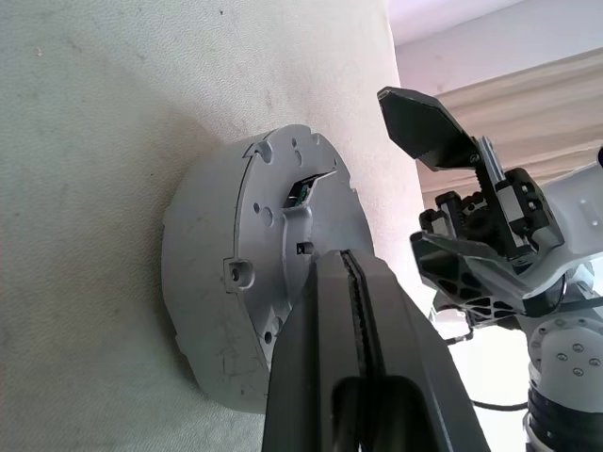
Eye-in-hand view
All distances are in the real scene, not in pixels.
### How much distance lies between the point at [178, 182] and the point at [566, 225], point to point? Roughly is fine.
approximately 17 cm

### How much distance lies between the point at [105, 201] and the point at [188, 51], point to point? Roughly is fine.
approximately 7 cm

### How much distance lies between the point at [92, 309] and the point at [284, 106], point to point? Roughly is fine.
approximately 15 cm

### Is the point at [105, 201] more than 19 cm from where the picture was taken? Answer yes or no.
no

### farther from camera: the point at [566, 225] than the point at [178, 182]? Answer yes or no.
yes

